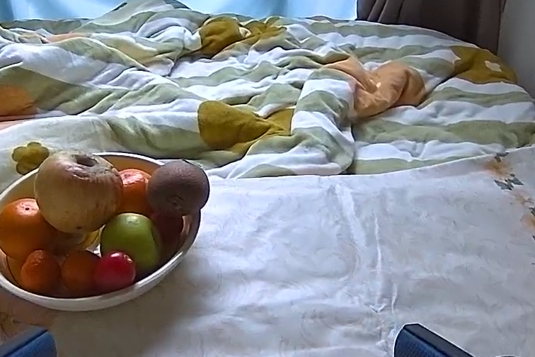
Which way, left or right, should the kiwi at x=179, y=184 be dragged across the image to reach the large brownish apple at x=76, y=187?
left
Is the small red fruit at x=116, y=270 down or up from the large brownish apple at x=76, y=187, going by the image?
down
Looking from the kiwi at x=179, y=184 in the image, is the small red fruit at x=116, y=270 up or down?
down
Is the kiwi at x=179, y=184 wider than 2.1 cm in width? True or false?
True.
